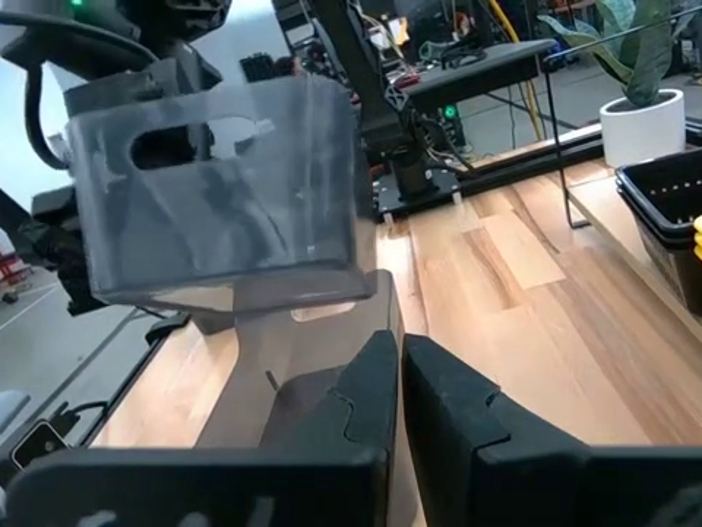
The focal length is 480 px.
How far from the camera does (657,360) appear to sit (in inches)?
12.15

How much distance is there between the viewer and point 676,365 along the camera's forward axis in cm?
30.0

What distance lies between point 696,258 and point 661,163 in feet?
0.36

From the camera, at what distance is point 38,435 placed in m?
0.41

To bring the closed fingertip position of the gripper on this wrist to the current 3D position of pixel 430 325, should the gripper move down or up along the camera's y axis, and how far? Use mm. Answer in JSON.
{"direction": "down", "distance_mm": 38}

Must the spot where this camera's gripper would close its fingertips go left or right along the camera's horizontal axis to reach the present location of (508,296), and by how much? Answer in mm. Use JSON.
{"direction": "right", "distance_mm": 134}

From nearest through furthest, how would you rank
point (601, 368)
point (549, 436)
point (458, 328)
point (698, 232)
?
point (549, 436), point (698, 232), point (601, 368), point (458, 328)

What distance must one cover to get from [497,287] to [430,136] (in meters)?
0.36

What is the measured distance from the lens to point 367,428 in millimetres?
62

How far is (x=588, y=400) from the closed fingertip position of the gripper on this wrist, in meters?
0.24

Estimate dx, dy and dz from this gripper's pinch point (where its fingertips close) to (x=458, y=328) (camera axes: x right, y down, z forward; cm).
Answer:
(8.3, 3.9, 30.9)

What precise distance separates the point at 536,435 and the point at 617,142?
0.68 meters

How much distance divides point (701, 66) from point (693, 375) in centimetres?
427.2

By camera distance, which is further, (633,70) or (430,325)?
(633,70)

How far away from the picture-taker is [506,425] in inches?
2.49

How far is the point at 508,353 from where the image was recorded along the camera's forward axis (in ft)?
1.20

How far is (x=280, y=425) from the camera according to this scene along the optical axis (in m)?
0.37

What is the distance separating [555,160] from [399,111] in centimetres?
25.0

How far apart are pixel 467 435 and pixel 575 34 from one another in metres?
0.68

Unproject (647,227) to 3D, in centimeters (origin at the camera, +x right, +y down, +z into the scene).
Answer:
(17.4, -2.1, 27.3)

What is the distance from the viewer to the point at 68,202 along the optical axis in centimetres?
34.2

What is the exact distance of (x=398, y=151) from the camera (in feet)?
2.31

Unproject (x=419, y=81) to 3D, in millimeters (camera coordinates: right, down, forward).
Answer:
(165, -440, 1142)

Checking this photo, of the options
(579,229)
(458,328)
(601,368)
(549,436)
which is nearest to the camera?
(549,436)

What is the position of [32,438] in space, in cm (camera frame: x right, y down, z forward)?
(-27.1, 14.9, 40.4)

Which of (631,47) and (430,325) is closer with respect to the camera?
(430,325)

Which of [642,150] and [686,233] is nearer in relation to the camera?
[686,233]
